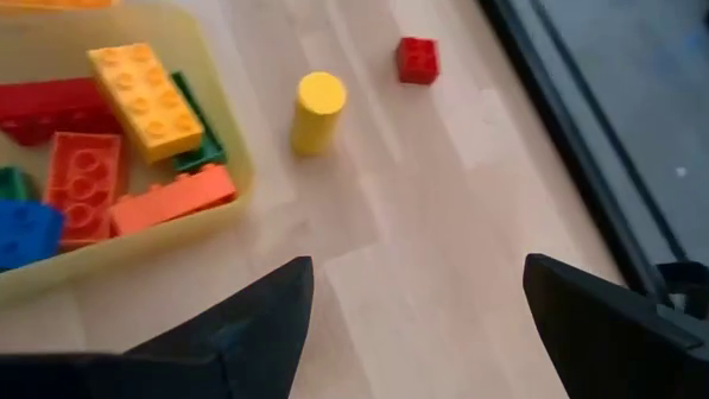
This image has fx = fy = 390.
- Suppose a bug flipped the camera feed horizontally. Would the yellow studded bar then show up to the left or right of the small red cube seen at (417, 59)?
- right
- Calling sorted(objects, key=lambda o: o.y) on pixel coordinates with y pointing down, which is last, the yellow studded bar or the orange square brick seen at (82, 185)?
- the orange square brick
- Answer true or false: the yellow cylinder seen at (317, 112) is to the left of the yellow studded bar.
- false
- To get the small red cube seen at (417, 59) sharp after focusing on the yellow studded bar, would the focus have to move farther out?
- yes
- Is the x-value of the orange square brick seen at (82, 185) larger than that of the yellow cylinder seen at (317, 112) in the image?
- no
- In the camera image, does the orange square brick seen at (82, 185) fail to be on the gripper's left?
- no
